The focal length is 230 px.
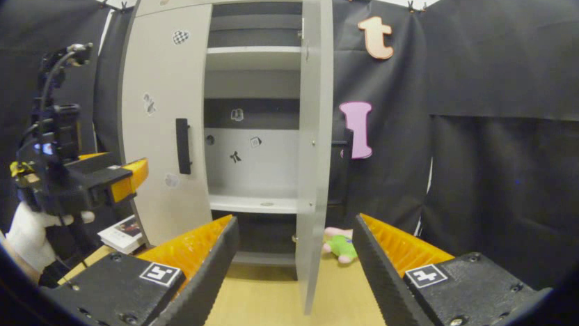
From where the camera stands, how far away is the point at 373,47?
97.7 cm

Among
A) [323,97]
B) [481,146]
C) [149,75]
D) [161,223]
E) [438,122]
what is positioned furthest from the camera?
[438,122]

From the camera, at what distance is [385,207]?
4.006 ft

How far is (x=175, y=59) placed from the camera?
0.44m

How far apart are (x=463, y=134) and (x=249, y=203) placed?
3.398ft

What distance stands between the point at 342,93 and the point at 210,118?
0.64m

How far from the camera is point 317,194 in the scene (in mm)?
289

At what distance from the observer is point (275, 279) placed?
73.4 cm

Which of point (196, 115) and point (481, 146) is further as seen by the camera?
point (481, 146)

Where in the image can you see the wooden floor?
(266, 310)

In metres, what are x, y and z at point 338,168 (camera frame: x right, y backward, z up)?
(0.250, -1.121, -0.038)

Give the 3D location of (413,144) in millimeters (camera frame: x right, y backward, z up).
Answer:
(694, -1113, 98)

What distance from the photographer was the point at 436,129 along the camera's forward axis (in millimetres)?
1037

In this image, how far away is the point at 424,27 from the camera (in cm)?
93.3

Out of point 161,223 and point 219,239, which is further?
point 161,223

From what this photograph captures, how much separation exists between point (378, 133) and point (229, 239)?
1.11 metres

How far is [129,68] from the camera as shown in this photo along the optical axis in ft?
1.40

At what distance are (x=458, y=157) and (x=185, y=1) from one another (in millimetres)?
1348
